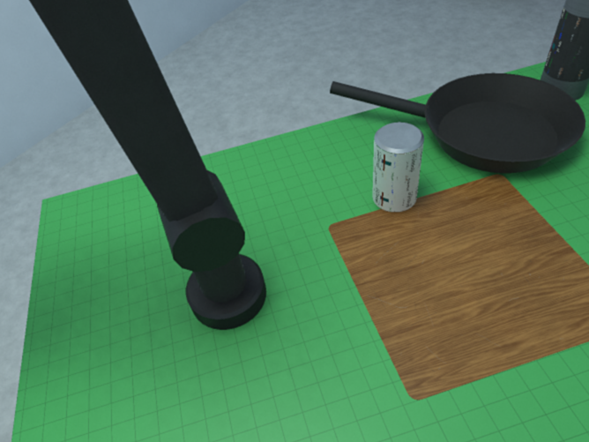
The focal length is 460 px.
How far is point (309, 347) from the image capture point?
56.7 centimetres

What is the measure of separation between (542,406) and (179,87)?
2607mm

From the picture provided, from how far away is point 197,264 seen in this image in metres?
0.494

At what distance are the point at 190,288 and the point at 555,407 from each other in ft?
1.443

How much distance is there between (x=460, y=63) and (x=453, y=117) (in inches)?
76.99

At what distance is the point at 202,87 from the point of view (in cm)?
268.6

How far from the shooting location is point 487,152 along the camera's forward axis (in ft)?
2.495

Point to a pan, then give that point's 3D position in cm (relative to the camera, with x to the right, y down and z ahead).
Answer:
(492, 119), at (34.4, -17.7, 81.4)

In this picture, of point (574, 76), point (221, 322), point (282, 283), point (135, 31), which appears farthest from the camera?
point (574, 76)

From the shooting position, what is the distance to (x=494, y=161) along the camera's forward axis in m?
0.690

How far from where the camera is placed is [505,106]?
32.86 inches

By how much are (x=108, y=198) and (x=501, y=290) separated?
2.069ft

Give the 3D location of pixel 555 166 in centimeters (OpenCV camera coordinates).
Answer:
(40.6, -8.5, 72.9)

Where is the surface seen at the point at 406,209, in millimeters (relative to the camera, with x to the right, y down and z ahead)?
(167, -17, 693)

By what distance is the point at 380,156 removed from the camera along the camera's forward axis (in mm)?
630

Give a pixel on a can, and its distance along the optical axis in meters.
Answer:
(397, 166), 0.626 meters

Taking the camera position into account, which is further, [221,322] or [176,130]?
[221,322]

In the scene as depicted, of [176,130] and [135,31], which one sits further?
[176,130]

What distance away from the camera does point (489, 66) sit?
250.5 cm
